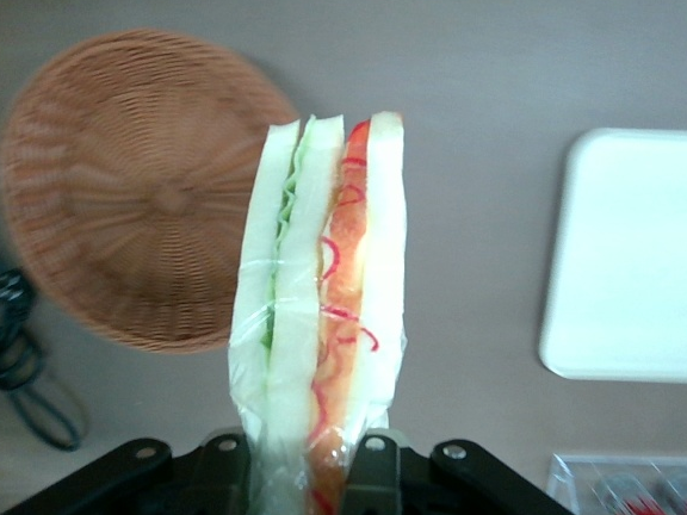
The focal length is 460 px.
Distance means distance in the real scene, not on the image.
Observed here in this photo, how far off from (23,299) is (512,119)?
0.526m

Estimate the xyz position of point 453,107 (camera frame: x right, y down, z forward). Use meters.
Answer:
(0.105, -0.143, 0.439)

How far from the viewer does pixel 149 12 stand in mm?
420

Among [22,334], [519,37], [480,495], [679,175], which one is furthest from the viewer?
[22,334]

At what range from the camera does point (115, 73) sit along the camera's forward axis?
410 mm

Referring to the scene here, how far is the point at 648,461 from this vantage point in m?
0.544

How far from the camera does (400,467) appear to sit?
0.107m

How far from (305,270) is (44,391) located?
0.537 meters

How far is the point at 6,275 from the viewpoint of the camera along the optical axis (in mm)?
470

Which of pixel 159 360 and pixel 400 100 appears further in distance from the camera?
pixel 159 360

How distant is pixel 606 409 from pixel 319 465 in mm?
533

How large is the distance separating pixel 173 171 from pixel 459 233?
0.291 metres

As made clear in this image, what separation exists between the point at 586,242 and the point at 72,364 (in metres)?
0.573

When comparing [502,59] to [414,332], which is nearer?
[502,59]

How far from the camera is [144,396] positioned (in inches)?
20.93

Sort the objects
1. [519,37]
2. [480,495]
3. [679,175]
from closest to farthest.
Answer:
[480,495] < [519,37] < [679,175]

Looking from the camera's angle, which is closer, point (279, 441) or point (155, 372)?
point (279, 441)

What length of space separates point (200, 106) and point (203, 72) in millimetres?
38

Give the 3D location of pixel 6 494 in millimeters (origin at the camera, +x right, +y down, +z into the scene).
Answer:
(-412, 290, 572)

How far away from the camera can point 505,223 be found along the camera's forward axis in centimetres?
46.9

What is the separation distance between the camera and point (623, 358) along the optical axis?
1.653ft

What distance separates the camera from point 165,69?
1.347 ft

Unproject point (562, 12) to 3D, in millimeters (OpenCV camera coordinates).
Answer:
(199, -222, 414)
